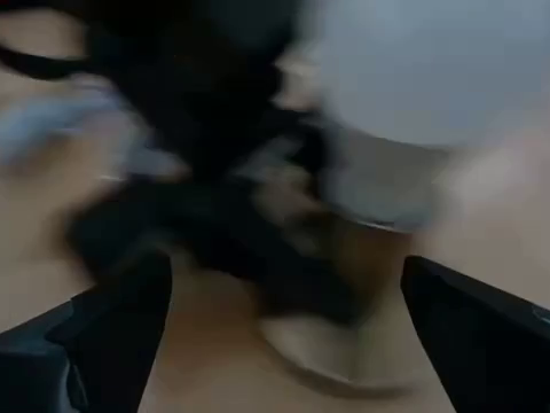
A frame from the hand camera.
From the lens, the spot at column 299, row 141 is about 18.7 centimetres away.
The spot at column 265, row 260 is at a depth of 15.4 centimetres.
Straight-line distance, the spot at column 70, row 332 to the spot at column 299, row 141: 14.5 centimetres.
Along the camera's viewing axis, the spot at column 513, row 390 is 6.9 centimetres out.
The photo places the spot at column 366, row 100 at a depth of 9.1 centimetres.
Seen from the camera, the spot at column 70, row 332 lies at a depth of 6.1 centimetres.
